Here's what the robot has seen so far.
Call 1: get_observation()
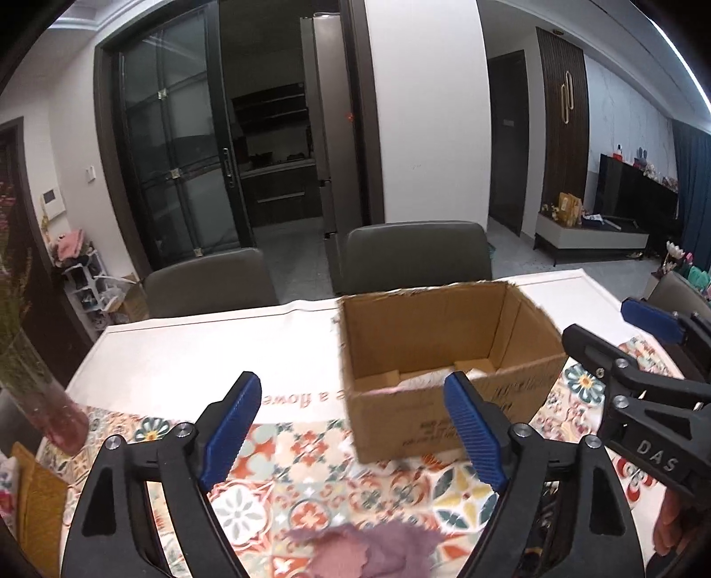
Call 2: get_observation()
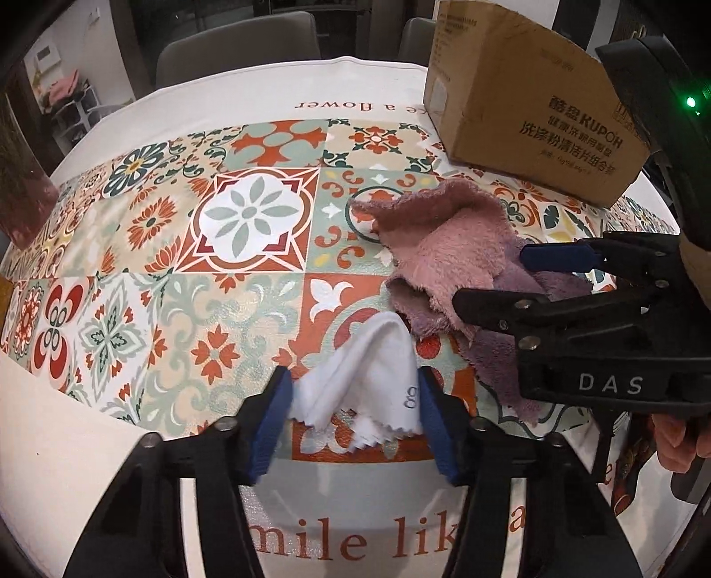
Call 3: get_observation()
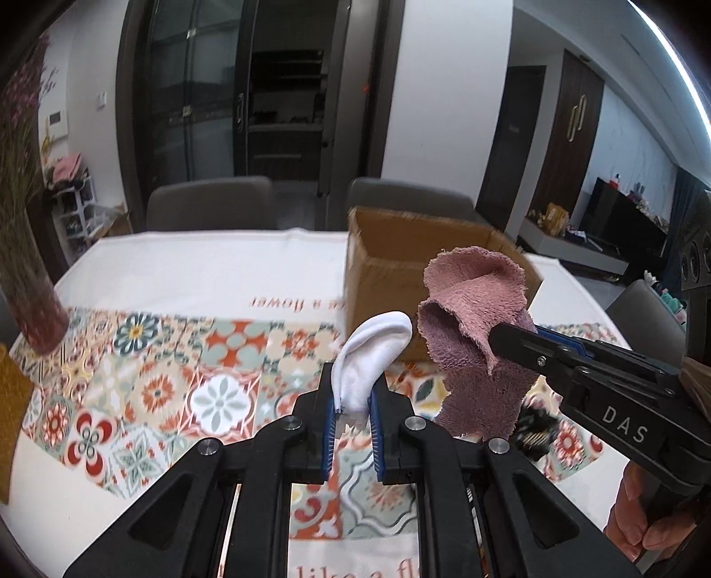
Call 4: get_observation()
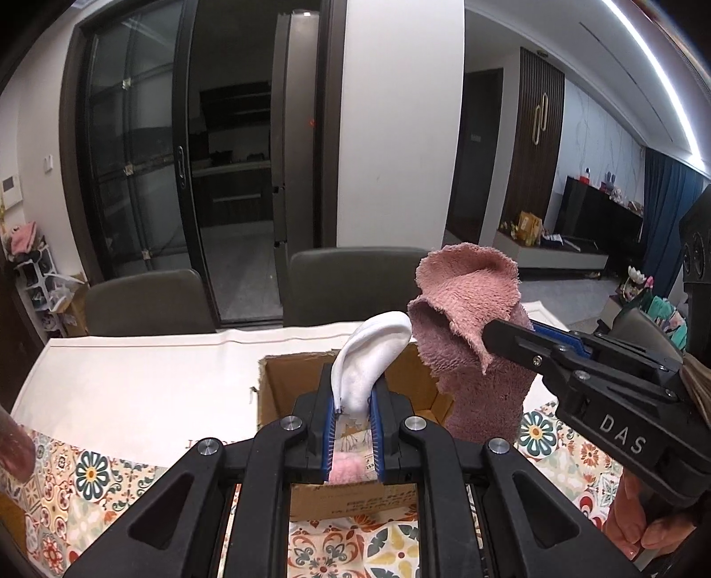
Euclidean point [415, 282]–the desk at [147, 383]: 0.613 meters
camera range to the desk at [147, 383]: 0.384 meters
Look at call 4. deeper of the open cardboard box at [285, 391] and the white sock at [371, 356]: the open cardboard box
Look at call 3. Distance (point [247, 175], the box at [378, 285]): 1.404 meters
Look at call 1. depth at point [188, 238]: 1.400 meters
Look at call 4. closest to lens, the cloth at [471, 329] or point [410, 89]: the cloth at [471, 329]
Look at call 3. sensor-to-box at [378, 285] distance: 0.269 meters
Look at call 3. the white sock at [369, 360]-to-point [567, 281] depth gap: 0.513 meters
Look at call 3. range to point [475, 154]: 1.217 meters
